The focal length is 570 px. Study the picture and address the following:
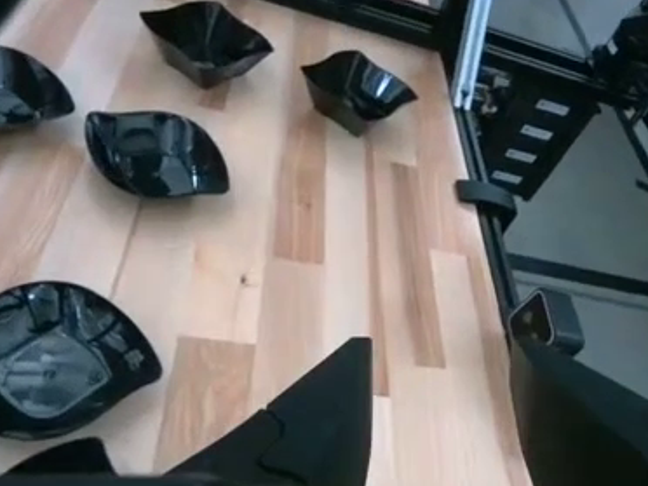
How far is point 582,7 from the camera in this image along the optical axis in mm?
3330

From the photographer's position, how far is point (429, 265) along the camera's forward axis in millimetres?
447

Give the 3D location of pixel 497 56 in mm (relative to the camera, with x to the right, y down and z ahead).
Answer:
(215, -231, 686)

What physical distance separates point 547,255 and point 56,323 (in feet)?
5.87

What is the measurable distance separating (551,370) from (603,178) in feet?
8.17

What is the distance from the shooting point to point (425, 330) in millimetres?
402

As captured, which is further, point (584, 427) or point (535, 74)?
point (535, 74)

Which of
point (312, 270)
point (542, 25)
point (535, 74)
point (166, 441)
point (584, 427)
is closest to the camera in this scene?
point (584, 427)

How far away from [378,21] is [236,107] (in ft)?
0.83

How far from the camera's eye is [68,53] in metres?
0.50

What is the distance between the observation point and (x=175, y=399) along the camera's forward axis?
32.6cm

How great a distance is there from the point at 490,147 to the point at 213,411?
0.59m

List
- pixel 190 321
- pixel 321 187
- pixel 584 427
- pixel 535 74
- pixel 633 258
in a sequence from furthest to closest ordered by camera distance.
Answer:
pixel 633 258
pixel 535 74
pixel 321 187
pixel 190 321
pixel 584 427

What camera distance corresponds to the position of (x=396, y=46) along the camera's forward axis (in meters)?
0.67

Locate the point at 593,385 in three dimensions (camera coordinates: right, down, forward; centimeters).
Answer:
(3.9, 2.1, 7.8)

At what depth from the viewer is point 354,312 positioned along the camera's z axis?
0.40 meters

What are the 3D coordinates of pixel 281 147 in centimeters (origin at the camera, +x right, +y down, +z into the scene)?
(-3.5, -8.2, 49.6)

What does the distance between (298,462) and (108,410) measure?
0.28 m

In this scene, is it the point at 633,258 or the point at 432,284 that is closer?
the point at 432,284

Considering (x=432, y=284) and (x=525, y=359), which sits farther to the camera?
(x=432, y=284)

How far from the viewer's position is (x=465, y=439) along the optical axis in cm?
35.1

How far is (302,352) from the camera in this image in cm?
36.5

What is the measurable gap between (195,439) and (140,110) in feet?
0.92
